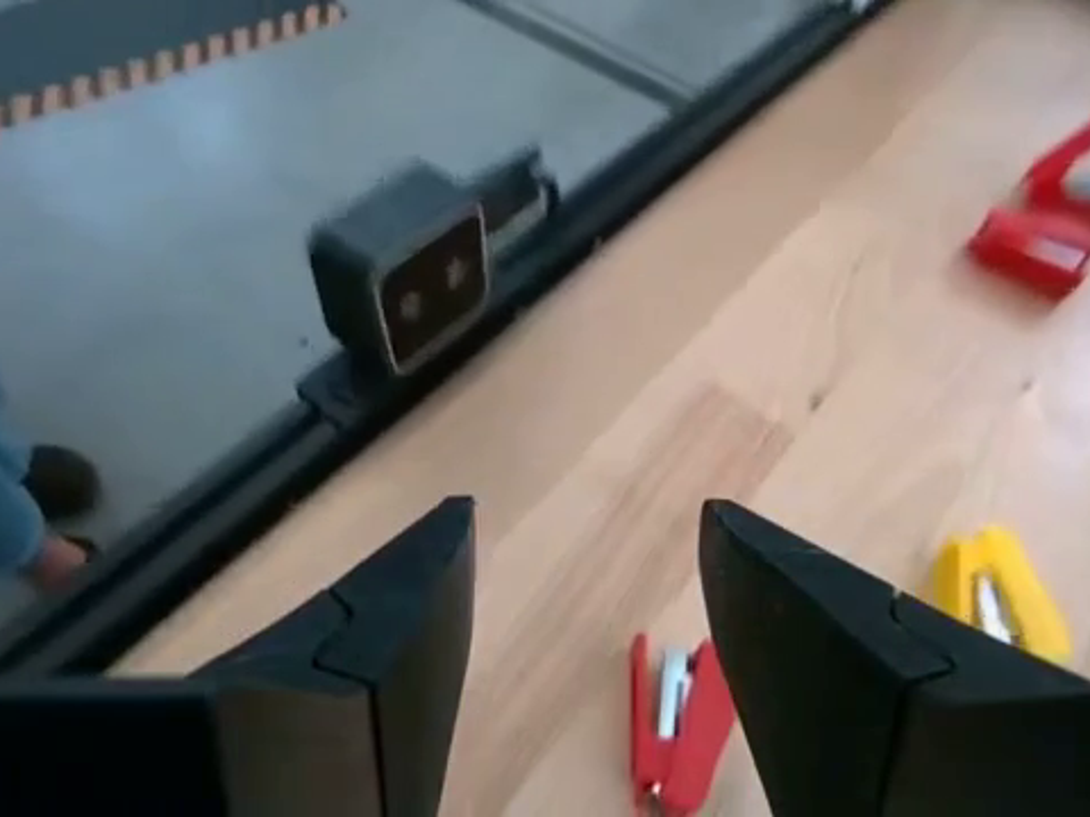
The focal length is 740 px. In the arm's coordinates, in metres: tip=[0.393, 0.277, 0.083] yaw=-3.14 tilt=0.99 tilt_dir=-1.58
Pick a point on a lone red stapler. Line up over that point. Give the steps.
Lone red stapler: at (677, 716)
Going straight down, the gripper lands at: (557, 701)
Error right in the image ≈ 0.027 m
Error up in the image ≈ -0.006 m
Image right, in the arm's axes = (cos(yaw), sin(yaw)) = (cos(-3.14), sin(-3.14)) = (-1.000, -0.002)
Image up, in the arm's axes = (-sin(yaw), cos(yaw)) = (0.002, -1.000)
Move = error right × image right + error up × image up = 0.027 × (-1.000, -0.002) + (-0.006) × (0.002, -1.000) = (-0.027, 0.006) m
Target = tip + move = (0.393, 0.277) + (-0.027, 0.006) = (0.366, 0.283) m
Distance to move = √((-0.027)² + 0.006²) = 0.028 m
Lined up to begin with (within 0.02 m)? 0.028 ≥ 0.02, so no
